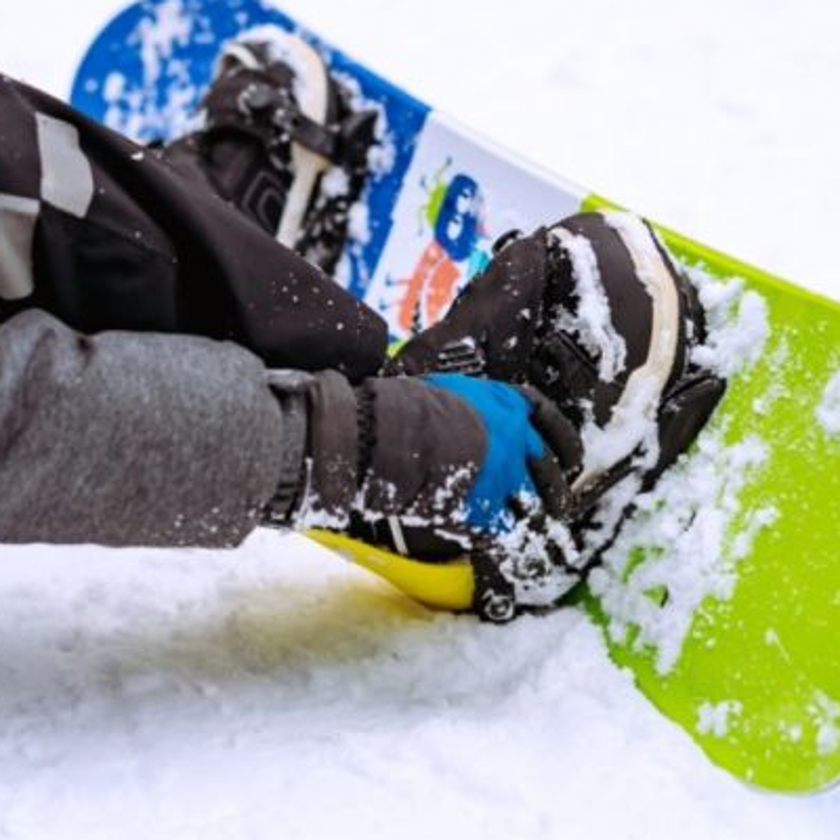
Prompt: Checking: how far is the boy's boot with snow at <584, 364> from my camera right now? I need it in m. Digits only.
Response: 1.26

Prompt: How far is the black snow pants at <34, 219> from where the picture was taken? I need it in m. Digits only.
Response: 1.14

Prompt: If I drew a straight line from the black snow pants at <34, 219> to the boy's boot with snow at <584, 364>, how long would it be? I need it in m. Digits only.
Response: 0.33

